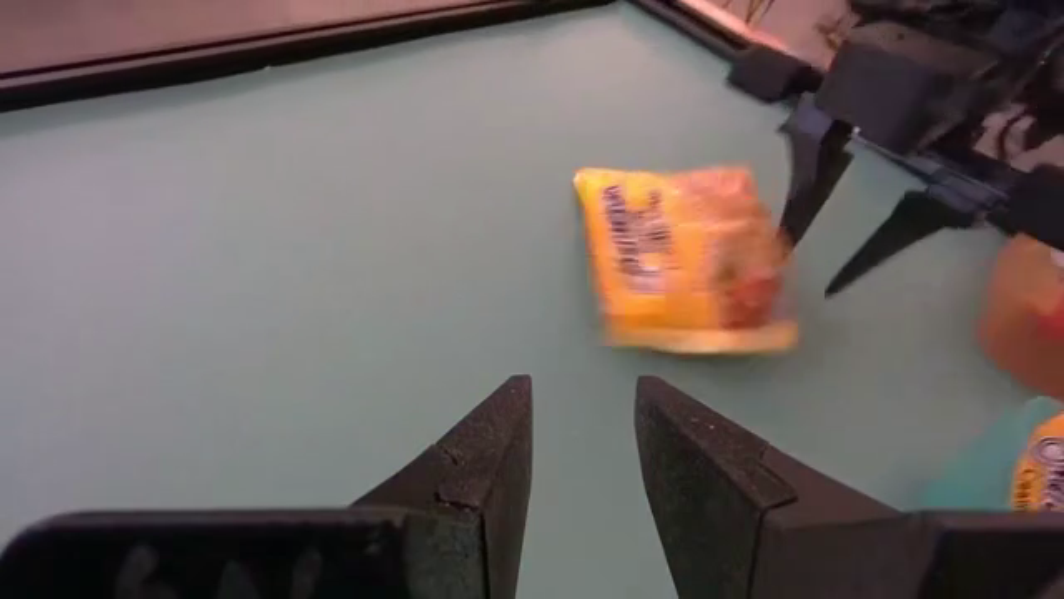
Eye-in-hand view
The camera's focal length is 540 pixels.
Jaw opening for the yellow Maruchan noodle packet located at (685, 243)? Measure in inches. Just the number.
4.3

